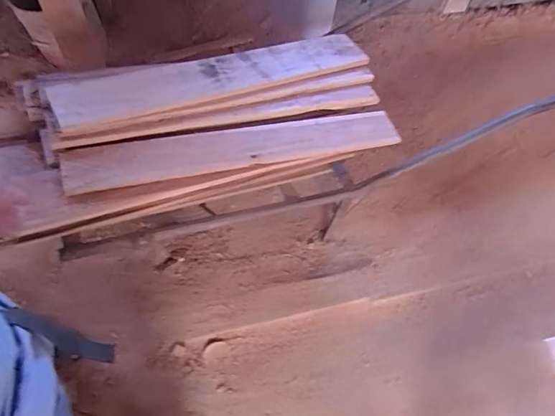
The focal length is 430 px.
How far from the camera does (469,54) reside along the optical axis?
1968 millimetres

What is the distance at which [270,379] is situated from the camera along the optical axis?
4.452 feet

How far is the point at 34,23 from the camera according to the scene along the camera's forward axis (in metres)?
1.639

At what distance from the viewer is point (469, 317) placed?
1.445 meters

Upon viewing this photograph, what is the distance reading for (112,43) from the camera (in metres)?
2.149

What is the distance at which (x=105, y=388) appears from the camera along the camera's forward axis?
51.25 inches

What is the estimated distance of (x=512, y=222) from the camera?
1.632 m

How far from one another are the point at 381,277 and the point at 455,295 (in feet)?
0.844

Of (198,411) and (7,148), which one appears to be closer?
(7,148)

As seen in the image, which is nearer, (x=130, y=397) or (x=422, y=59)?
(x=130, y=397)

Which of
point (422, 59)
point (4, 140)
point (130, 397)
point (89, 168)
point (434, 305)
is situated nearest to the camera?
point (89, 168)

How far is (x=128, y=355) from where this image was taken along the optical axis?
4.389ft

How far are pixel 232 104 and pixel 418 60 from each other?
1.253 meters

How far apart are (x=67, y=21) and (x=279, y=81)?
90.3 centimetres

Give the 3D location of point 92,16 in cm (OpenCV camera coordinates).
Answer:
(-79.8, -82.7, 187.3)

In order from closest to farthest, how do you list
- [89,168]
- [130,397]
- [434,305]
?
[89,168] < [130,397] < [434,305]

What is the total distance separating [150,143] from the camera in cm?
103.4

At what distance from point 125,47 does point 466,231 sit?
179.9cm

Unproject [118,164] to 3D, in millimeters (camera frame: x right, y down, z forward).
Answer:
(-365, -99, 991)

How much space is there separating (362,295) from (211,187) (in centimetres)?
68.4

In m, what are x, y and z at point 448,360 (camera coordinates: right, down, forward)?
(0.544, 0.486, 1.381)

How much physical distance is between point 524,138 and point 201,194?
1.465 m

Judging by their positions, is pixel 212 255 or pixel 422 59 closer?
pixel 212 255
